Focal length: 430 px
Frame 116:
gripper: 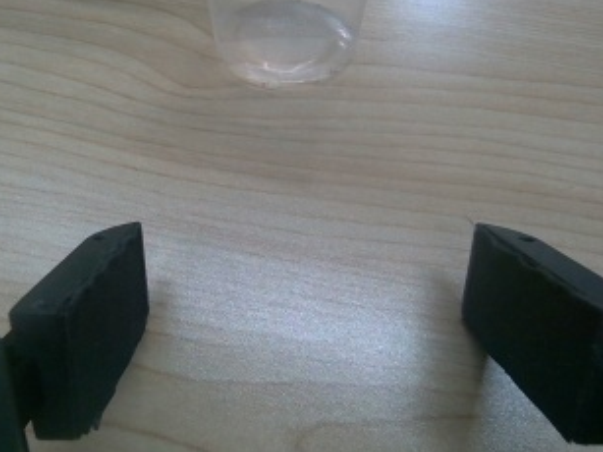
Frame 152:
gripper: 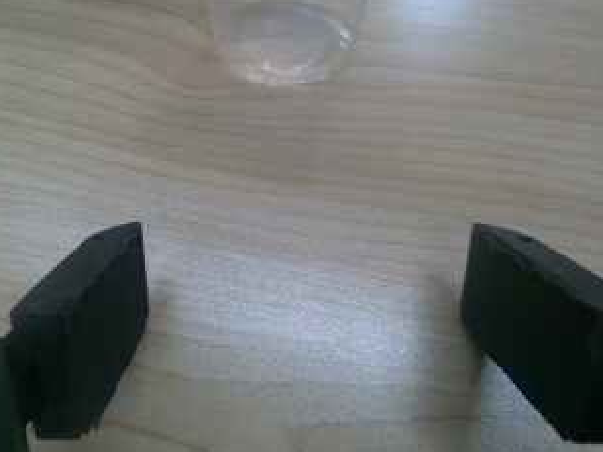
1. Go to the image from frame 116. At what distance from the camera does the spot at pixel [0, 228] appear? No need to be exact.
11 cm
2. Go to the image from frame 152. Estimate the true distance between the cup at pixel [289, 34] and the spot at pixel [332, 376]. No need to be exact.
12 cm
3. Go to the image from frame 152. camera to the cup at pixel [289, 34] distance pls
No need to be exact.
15 cm
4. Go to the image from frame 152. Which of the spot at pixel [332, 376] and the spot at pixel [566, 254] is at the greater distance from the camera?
The spot at pixel [566, 254]
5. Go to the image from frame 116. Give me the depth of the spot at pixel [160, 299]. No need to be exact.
11 cm
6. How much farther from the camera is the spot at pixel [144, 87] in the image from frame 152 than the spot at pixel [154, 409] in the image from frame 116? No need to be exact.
5 cm
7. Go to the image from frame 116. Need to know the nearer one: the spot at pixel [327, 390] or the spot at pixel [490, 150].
The spot at pixel [327, 390]
